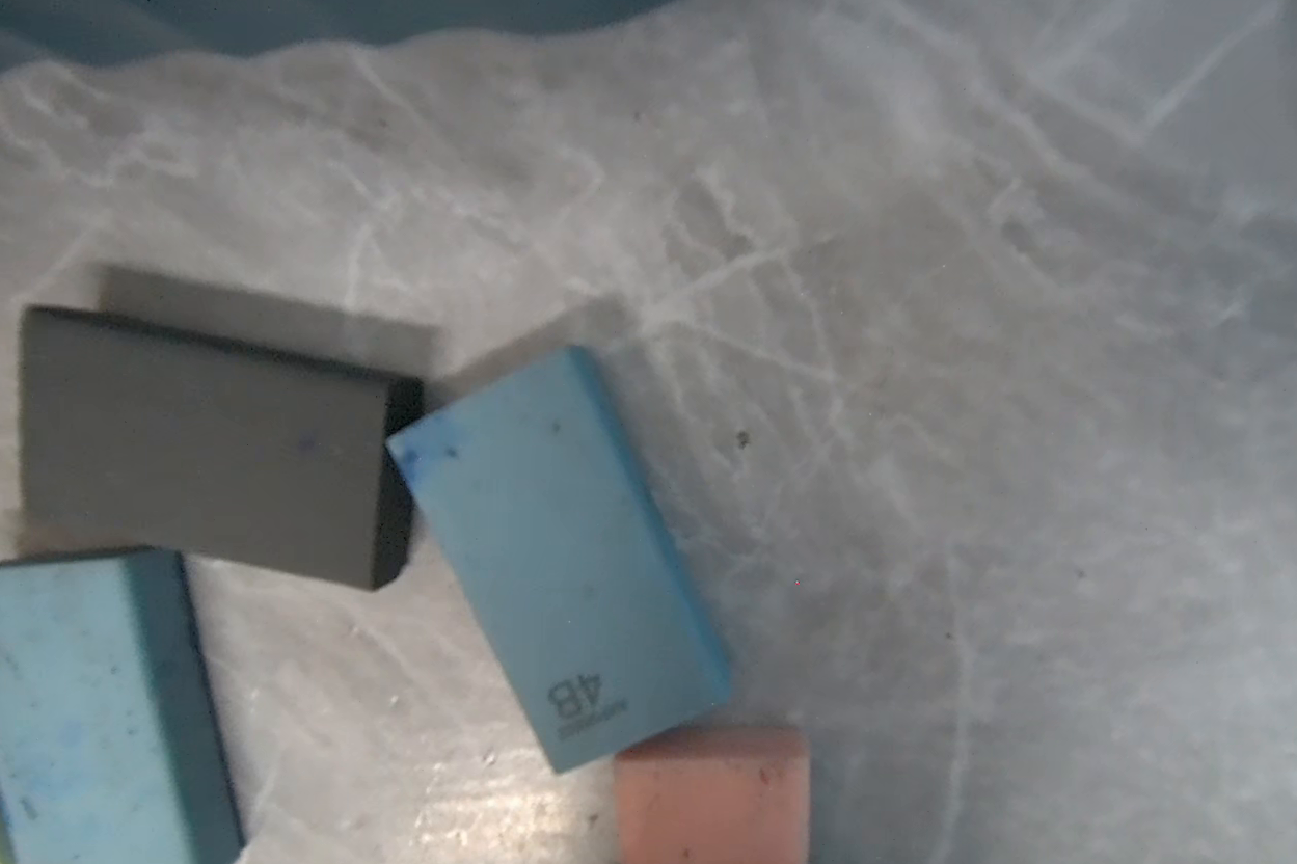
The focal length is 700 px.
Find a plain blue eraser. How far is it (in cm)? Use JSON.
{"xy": [520, 469], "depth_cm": 8.2}
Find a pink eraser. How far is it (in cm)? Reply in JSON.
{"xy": [714, 785], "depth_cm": 8.7}
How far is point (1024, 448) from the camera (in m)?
0.088
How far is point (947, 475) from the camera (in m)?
0.089
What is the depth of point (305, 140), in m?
0.086
